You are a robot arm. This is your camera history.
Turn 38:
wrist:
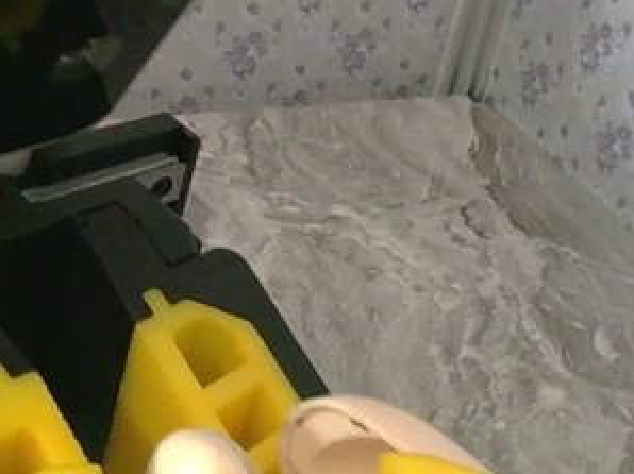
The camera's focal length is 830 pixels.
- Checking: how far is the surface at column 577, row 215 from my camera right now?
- roughly 0.692 meters
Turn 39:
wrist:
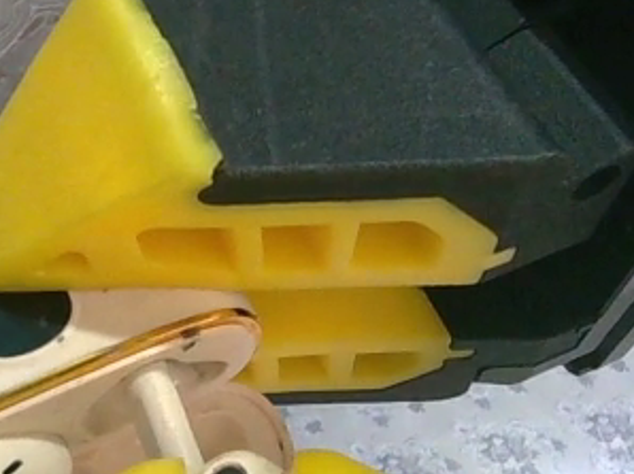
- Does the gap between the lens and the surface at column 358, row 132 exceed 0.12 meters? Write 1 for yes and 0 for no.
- 0
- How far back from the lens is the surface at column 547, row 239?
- roughly 0.101 meters
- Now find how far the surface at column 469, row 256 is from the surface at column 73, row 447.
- roughly 0.054 meters
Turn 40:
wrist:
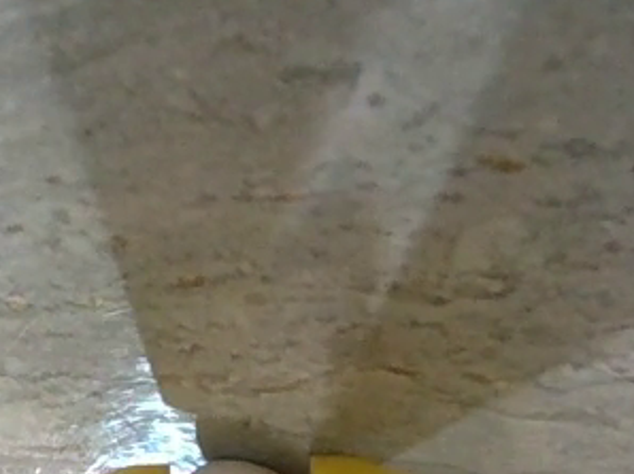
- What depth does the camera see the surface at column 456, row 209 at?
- roughly 0.064 meters
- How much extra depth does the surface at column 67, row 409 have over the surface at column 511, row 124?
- roughly 0.033 meters
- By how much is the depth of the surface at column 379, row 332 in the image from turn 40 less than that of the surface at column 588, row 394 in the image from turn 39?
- 0.648 meters
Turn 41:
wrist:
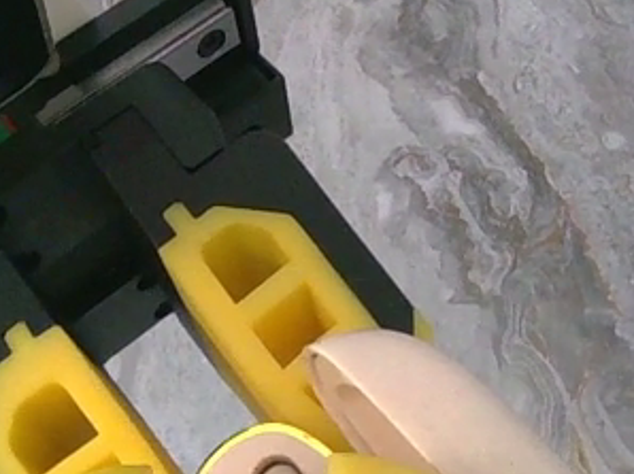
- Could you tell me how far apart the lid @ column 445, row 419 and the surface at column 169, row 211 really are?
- roughly 0.051 meters
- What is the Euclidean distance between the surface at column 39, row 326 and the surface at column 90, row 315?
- roughly 0.043 meters
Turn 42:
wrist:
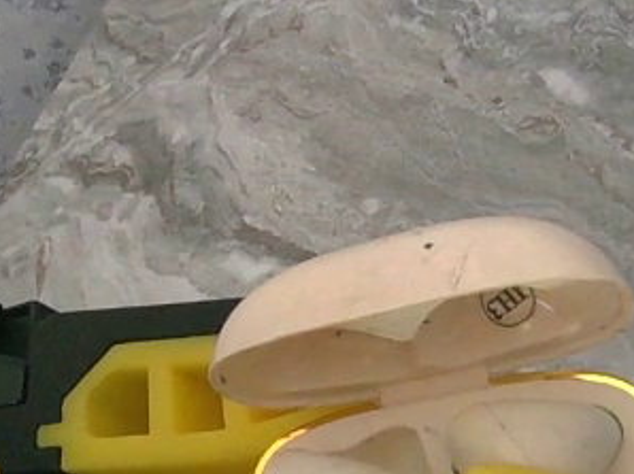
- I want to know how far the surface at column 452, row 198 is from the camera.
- roughly 0.427 meters
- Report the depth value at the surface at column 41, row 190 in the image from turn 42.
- roughly 0.630 meters
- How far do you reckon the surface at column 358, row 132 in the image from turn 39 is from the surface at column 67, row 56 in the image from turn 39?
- roughly 0.037 meters
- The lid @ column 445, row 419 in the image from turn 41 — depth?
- roughly 0.095 meters
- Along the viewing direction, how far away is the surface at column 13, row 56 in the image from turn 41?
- roughly 0.098 meters
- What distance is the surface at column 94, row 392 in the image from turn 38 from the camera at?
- roughly 0.135 meters
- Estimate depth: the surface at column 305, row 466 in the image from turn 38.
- roughly 0.116 meters
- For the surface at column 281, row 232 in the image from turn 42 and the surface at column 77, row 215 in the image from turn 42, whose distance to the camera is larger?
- the surface at column 77, row 215 in the image from turn 42
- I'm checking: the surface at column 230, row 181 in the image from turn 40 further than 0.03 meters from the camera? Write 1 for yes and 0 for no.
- 1
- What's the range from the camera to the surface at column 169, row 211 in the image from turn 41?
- roughly 0.122 meters
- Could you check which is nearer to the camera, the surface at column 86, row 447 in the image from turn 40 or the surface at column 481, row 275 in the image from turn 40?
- the surface at column 481, row 275 in the image from turn 40
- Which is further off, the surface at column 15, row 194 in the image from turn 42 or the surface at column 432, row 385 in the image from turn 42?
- the surface at column 15, row 194 in the image from turn 42
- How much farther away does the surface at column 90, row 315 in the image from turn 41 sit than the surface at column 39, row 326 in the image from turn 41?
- roughly 0.043 meters
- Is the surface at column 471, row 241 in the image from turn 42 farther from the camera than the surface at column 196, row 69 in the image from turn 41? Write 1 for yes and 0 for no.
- 0
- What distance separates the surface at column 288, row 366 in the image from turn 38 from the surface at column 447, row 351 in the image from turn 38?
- roughly 0.413 meters
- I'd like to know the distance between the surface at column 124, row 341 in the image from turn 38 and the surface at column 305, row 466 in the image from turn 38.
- roughly 0.033 meters
